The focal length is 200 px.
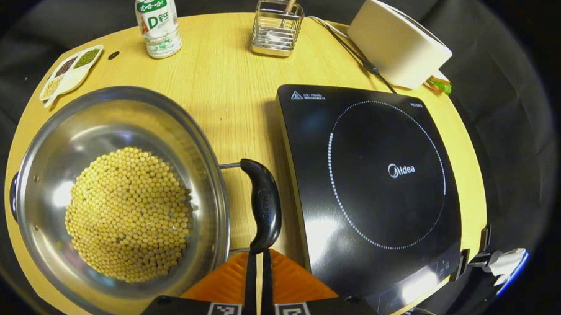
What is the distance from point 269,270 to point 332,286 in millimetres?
87

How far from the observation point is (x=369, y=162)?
0.644 ft

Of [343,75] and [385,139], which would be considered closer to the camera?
[385,139]

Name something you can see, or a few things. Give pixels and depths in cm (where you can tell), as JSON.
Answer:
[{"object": "wooden table", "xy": [226, 78], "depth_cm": 28.6}, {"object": "black induction cooktop", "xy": [381, 183], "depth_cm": 19.0}, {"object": "white toaster", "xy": [396, 43], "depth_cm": 26.1}, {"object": "steel pot", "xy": [46, 145]}, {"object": "wire basket", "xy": [276, 28]}, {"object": "bottle", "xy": [157, 16]}]

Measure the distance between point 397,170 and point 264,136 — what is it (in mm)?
172

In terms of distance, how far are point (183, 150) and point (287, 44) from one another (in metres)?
0.270

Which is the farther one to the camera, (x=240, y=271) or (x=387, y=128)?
(x=387, y=128)

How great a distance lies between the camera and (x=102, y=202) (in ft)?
0.558

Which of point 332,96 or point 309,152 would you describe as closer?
point 309,152

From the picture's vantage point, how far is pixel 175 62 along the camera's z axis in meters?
0.281

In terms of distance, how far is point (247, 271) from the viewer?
100 mm

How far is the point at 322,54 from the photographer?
1.190ft

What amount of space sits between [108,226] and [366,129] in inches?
13.37

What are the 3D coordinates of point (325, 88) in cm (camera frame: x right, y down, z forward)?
(5.7, -9.6, 22.8)

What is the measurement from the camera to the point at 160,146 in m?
0.206

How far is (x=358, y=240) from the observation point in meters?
0.163

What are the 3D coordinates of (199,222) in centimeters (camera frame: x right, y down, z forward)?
(-8.4, 7.9, 18.7)

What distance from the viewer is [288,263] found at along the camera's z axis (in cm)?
11.3
